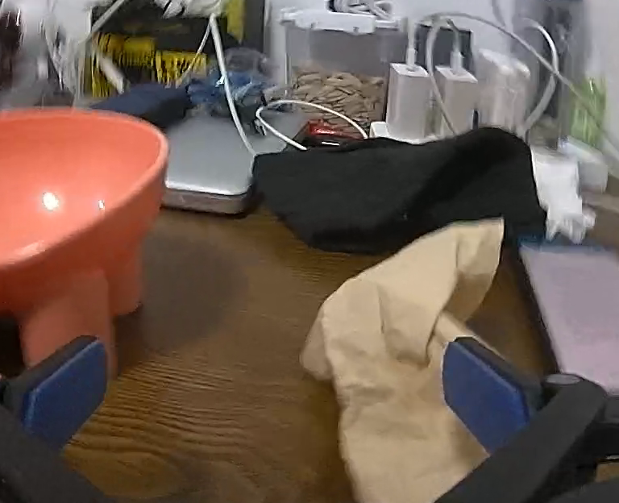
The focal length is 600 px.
Give an estimate of the distance between the spot at pixel (130, 387) and the spot at pixel (174, 470). Give it in centimetres. Number only.
5.2
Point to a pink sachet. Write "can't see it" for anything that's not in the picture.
can't see it
In three-dimensional space, how far apart are the spot at pixel (18, 493) and the spot at pixel (148, 64), in centimetres? Number only.
62.0
